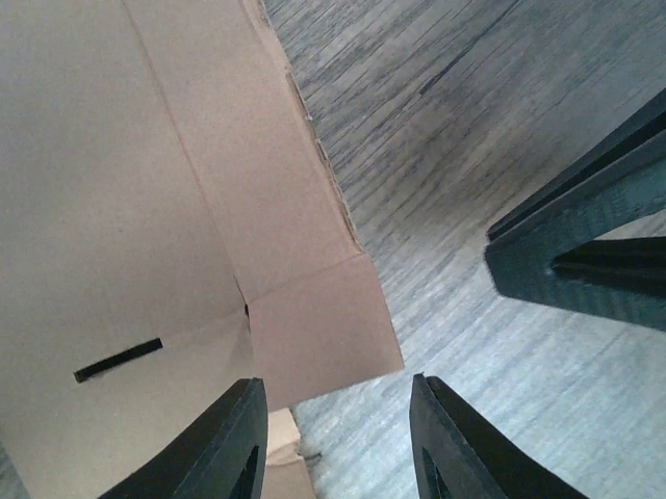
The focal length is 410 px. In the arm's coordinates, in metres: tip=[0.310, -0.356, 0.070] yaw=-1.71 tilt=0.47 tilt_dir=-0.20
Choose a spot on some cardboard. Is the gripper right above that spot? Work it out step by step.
Cardboard: pixel (172, 203)
Going straight down, the gripper lands at: (337, 373)
Error right in the picture ~ -0.061 m
Error up in the picture ~ 0.056 m
Picture right, in the arm's axes = (cos(yaw), sin(yaw)) = (cos(-1.71), sin(-1.71)) = (-0.139, -0.990)
Picture up, in the arm's axes = (-sin(yaw), cos(yaw)) = (0.990, -0.139)
Move = error right * picture right + error up * picture up = -0.061 * (-0.139, -0.990) + 0.056 * (0.990, -0.139) = (0.064, 0.053) m
New position = tip + move = (0.310, -0.356) + (0.064, 0.053) = (0.374, -0.303) m
Length of the move = sqrt(0.064**2 + 0.053**2) = 0.083 m
Lined up (within 0.02 m)? 0.083 >= 0.02, so no
